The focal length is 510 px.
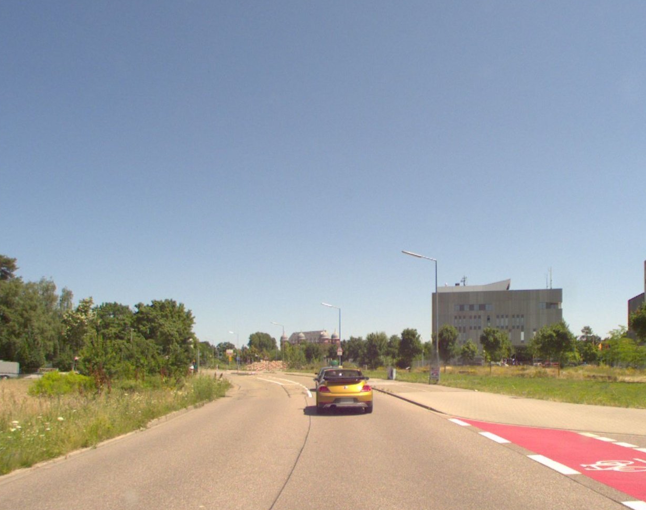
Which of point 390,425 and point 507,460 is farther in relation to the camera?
point 390,425

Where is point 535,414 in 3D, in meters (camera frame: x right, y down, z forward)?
(6.15, 4.43, 13.63)

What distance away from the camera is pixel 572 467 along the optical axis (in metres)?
6.73

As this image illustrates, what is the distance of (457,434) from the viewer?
34.2 ft

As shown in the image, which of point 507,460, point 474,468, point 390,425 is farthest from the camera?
point 390,425

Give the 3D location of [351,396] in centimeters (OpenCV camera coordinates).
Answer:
(85, 414, 1464)

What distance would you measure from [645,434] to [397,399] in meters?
12.3

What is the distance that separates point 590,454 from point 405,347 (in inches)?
2791

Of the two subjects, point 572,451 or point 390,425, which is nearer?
point 572,451

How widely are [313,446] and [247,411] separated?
8.70 metres

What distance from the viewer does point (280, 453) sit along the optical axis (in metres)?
8.62

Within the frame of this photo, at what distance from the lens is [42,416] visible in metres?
12.4

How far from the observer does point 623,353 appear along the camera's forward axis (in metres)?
67.9

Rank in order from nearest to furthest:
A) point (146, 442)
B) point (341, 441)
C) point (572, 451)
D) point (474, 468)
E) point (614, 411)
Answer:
point (474, 468) → point (572, 451) → point (341, 441) → point (146, 442) → point (614, 411)

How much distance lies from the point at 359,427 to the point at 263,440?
2722mm

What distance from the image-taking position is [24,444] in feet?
28.2

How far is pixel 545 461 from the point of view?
728 centimetres

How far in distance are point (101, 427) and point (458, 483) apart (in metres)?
8.20

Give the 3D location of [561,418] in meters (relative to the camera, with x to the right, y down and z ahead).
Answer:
(6.37, 4.19, 12.47)

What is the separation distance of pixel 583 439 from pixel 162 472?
783 centimetres

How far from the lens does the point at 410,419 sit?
1373cm

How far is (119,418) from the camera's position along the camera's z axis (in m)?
12.1
